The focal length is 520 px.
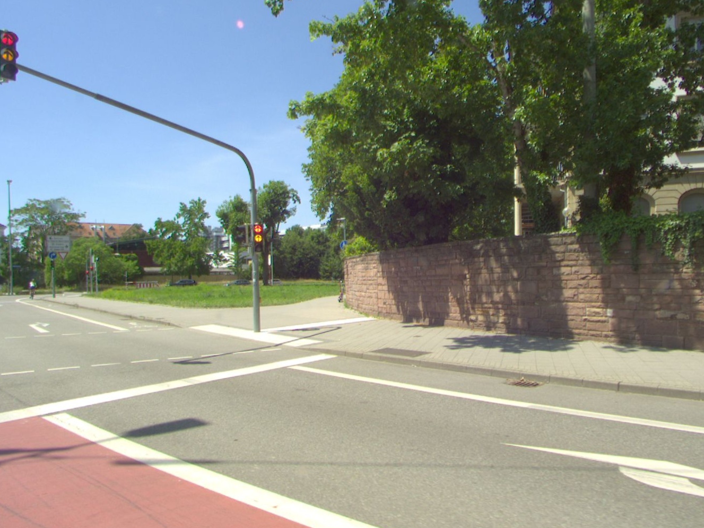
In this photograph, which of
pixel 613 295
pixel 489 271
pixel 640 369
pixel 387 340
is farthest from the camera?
pixel 489 271

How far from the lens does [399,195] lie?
649 inches

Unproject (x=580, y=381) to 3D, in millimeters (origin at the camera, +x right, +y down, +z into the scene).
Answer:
(3457, 1702, 7641)

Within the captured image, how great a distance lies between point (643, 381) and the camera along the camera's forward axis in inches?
291

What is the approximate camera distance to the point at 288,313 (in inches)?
846

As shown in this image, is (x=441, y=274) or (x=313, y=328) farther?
(x=313, y=328)

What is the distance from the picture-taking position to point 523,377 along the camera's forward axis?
823 centimetres

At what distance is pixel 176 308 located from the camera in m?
26.2

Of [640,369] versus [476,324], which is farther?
[476,324]

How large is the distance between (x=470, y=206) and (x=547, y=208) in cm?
361

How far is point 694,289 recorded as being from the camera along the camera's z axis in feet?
31.4

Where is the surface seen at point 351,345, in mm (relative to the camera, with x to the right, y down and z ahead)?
(-1, 1799, 11973)

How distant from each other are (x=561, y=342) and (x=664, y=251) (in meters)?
2.76

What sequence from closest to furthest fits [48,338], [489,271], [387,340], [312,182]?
[387,340]
[489,271]
[48,338]
[312,182]

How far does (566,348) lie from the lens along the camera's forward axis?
33.7 feet

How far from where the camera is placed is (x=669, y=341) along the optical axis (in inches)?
388

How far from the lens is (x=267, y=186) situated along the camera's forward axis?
5510cm

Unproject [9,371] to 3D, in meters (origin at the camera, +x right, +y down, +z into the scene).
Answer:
(-5.98, 1.81, 9.40)

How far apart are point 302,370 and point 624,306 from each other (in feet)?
22.2

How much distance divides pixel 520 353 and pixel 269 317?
40.3ft

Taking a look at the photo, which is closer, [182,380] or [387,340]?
[182,380]

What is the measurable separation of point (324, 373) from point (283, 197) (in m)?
46.4

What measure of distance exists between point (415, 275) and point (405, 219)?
1896 millimetres
